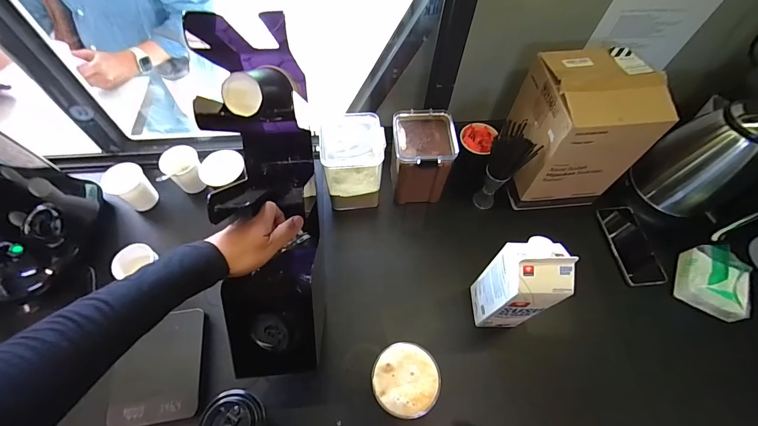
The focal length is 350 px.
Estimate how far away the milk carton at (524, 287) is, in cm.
52.0
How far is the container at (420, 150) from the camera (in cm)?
68.0
